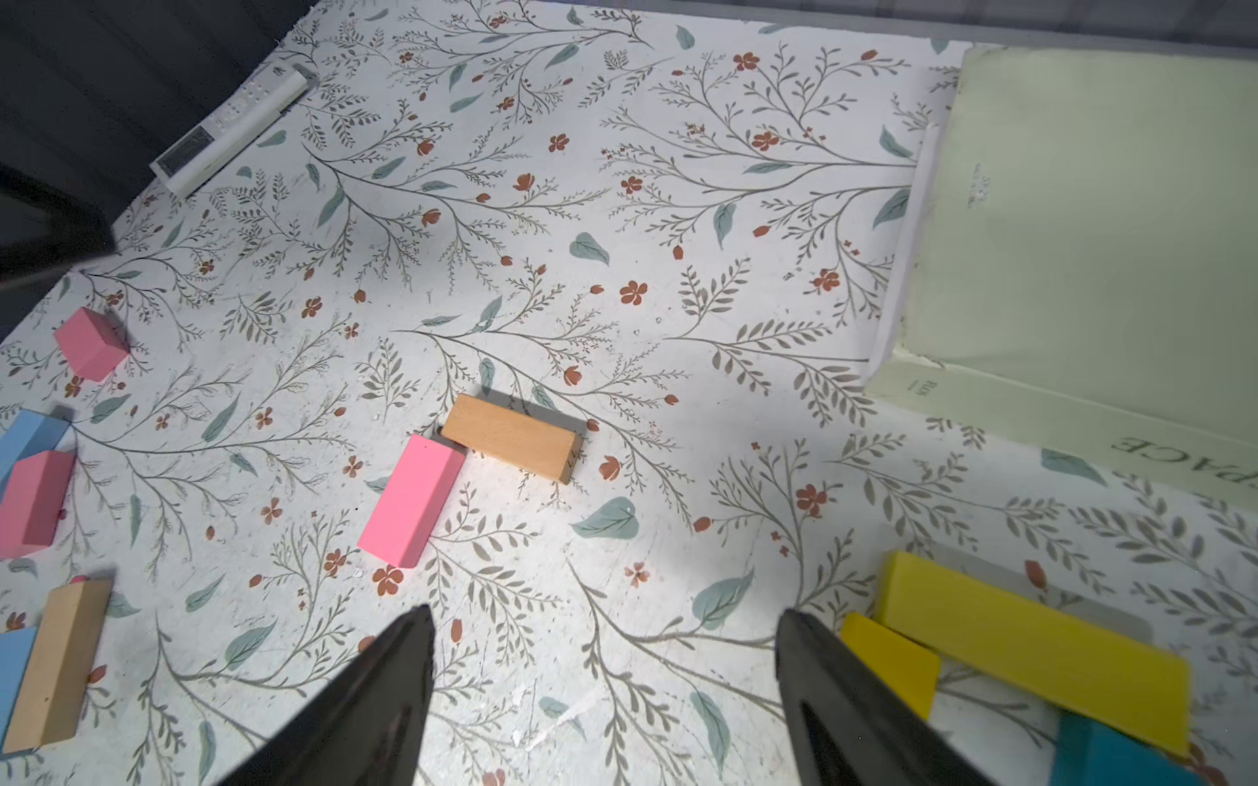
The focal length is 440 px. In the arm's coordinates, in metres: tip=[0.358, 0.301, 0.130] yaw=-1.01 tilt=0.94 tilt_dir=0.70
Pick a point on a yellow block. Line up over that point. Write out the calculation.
Yellow block: at (1029, 654)
Where the gripper would land: (662, 628)
Offset right in the image: about 0.134 m
Offset up in the image: about -0.006 m
Image right, in the arm's axes = (cos(yaw), sin(yaw)) = (cos(-1.01), sin(-1.01)) = (0.532, -0.847)
Image up, in the arm's axes = (-sin(yaw), cos(yaw)) = (0.847, 0.532)
Move = offset right * image right + offset up * image up = 0.134 * (0.532, -0.847) + (-0.006) * (0.847, 0.532) = (0.066, -0.117) m
Goal = tip + move = (0.358, 0.301) + (0.066, -0.117) = (0.424, 0.184) m
Distance to move = sqrt(0.066^2 + (-0.117)^2) = 0.134 m
Lined up already (within 0.02 m)? 0.134 >= 0.02, so no
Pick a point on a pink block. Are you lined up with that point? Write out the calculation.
Pink block: at (411, 502)
Where the gripper would land: (662, 628)
Offset right in the image: about -0.126 m
Offset up in the image: about 0.055 m
Image right, in the arm's axes = (cos(yaw), sin(yaw)) = (cos(-1.01), sin(-1.01)) = (0.532, -0.847)
Image up, in the arm's axes = (-sin(yaw), cos(yaw)) = (0.847, 0.532)
Move = offset right * image right + offset up * image up = -0.126 * (0.532, -0.847) + 0.055 * (0.847, 0.532) = (-0.020, 0.136) m
Goal = tip + move = (0.358, 0.301) + (-0.020, 0.136) = (0.338, 0.437) m
Distance to move = sqrt((-0.020)^2 + 0.136^2) = 0.137 m
Lined up (within 0.02 m)? 0.137 >= 0.02, so no
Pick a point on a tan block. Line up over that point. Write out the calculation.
Tan block: at (514, 436)
Where the gripper would land: (662, 628)
Offset right in the image: about -0.073 m
Offset up in the image: about 0.085 m
Image right, in the arm's axes = (cos(yaw), sin(yaw)) = (cos(-1.01), sin(-1.01)) = (0.532, -0.847)
Image up, in the arm's axes = (-sin(yaw), cos(yaw)) = (0.847, 0.532)
Move = offset right * image right + offset up * image up = -0.073 * (0.532, -0.847) + 0.085 * (0.847, 0.532) = (0.033, 0.107) m
Goal = tip + move = (0.358, 0.301) + (0.033, 0.107) = (0.391, 0.408) m
Distance to move = sqrt(0.033^2 + 0.107^2) = 0.112 m
Lined up already (within 0.02 m)? 0.112 >= 0.02, so no
